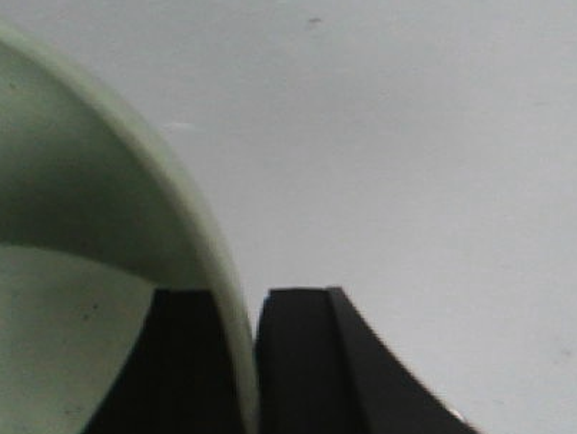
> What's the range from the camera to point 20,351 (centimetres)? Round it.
16
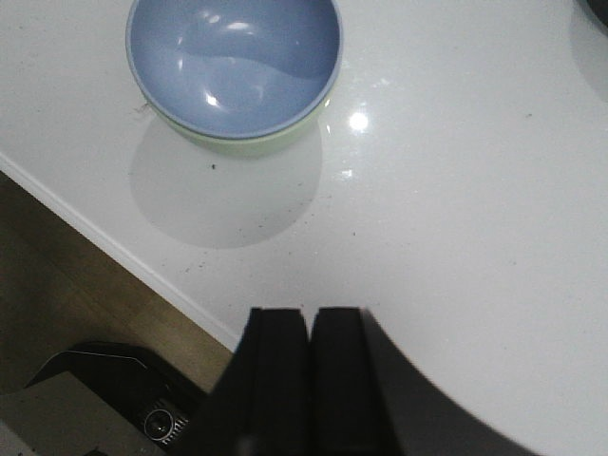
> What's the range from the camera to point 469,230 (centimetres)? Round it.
33
